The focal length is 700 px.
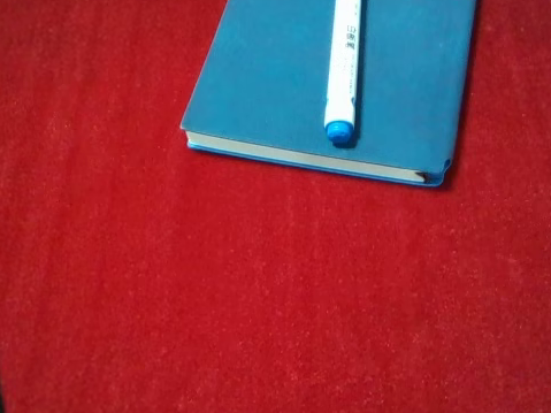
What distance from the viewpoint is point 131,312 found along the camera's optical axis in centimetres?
37.1

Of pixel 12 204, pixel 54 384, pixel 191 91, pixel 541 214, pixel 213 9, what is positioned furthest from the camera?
pixel 213 9

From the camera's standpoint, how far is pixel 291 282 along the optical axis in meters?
0.373

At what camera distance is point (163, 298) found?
373 mm

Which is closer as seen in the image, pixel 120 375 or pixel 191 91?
pixel 120 375

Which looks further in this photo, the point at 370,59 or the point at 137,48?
the point at 137,48

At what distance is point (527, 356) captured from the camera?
0.345m

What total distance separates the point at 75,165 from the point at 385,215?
0.615 feet

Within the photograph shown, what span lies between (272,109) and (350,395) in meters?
0.168

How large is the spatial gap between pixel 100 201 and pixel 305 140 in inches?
4.90

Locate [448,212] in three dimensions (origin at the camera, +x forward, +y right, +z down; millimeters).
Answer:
(388, 94, 3)

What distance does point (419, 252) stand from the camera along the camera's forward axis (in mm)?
377

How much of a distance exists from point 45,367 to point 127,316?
4.7 centimetres

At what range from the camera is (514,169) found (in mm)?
399

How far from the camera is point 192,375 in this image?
351mm

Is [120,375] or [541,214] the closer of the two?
[120,375]

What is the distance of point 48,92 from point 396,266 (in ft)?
0.817

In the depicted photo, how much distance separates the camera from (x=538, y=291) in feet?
1.186

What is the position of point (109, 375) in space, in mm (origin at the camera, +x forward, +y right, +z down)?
(354, -84, 86)

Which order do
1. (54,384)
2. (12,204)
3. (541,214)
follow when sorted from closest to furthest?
(54,384)
(541,214)
(12,204)

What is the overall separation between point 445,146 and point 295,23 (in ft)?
0.417

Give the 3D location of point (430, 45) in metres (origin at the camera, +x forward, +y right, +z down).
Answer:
(0.429, 0.094, -0.098)

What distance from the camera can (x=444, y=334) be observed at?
35.3 centimetres
